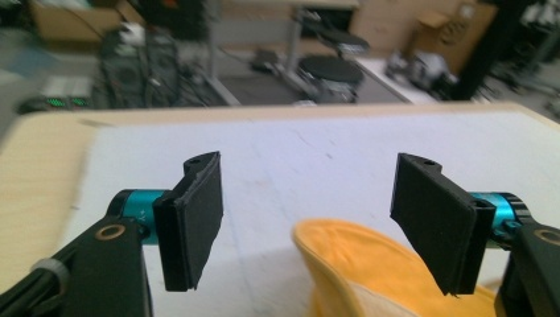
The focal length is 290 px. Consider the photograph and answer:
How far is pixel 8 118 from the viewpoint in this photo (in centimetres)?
140.4

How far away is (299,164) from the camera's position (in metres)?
0.352

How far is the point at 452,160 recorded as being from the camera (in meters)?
0.411

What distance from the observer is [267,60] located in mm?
2438

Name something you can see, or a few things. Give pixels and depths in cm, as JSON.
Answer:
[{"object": "yellow hat", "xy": [369, 278], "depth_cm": 21.0}, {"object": "table", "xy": [40, 178], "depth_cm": 29.7}]

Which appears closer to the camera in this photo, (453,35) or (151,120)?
(151,120)

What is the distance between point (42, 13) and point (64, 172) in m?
2.309

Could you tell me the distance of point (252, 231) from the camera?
0.857 ft

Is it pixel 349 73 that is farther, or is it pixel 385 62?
pixel 385 62

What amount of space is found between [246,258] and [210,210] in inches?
6.57

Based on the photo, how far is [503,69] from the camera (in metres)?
3.249

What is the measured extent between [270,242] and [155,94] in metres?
1.546

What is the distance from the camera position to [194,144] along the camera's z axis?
351 mm

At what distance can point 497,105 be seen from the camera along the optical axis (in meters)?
0.677

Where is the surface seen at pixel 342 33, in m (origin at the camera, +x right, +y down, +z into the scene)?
(0.407, -0.814, 1.864)

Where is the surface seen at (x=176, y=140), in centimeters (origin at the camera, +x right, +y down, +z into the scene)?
(-12.8, -2.2, 35.2)

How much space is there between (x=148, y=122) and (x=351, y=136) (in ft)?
0.959

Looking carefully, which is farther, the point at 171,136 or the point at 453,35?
the point at 453,35
